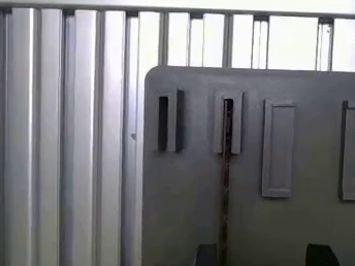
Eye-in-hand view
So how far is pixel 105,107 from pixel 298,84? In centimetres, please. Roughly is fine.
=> Approximately 12 centimetres.
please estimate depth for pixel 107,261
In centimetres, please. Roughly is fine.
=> Approximately 27 centimetres.
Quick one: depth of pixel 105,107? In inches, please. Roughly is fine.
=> Approximately 10 inches.
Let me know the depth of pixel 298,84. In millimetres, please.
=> Approximately 235 millimetres.
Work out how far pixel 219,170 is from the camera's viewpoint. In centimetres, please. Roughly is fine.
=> Approximately 24 centimetres.
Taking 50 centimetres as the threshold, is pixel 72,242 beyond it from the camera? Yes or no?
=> No.
